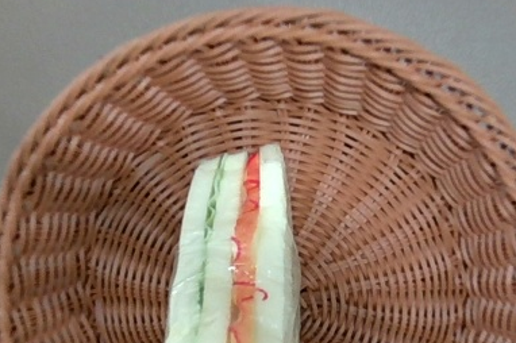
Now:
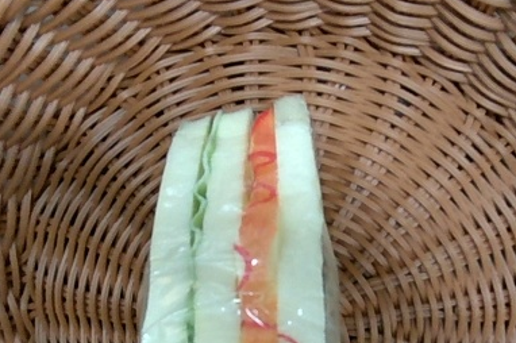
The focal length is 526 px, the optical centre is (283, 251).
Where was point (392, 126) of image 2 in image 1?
[340, 161]
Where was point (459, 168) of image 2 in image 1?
[386, 188]
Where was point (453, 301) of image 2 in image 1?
[385, 278]
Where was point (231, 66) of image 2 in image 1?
[233, 124]
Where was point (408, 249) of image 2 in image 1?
[354, 242]
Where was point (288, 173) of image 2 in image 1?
[266, 193]
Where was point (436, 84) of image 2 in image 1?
[370, 133]
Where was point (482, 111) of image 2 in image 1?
[400, 150]
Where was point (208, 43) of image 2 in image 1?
[217, 109]
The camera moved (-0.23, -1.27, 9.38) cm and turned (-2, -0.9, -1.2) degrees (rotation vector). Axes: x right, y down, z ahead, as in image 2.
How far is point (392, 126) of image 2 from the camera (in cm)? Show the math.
Same point in image 1: (340, 161)
Lens distortion: small
Without the rotation = (340, 161) rotated by (2, 0.9, 1.2) degrees = (351, 143)
Parallax in x = 351 − 392 = -41 px
Pixels from centre = 351 − 283 = 68 px
Depth = (focal length × move right − pixels from centre × move ahead) / parallax = (526 × (-0.23) − 68 × 9.38) / (-41) = (-120.98 − 637.84) / (-41) = -758.82 / (-41) = 18.5 cm
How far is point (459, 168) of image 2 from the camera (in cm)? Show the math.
Same point in image 1: (386, 188)
Lens distortion: small
Without the rotation = (386, 188) rotated by (2, 0.9, 1.2) degrees = (397, 171)
Parallax in x = 397 − 459 = -62 px
Pixels from centre = 397 − 283 = 114 px
Depth = (focal length × move right − pixels from centre × move ahead) / parallax = (526 × (-0.23) − 114 × 9.38) / (-62) = (-120.98 − 1069.32) / (-62) = -1190.3 / (-62) = 19.2 cm
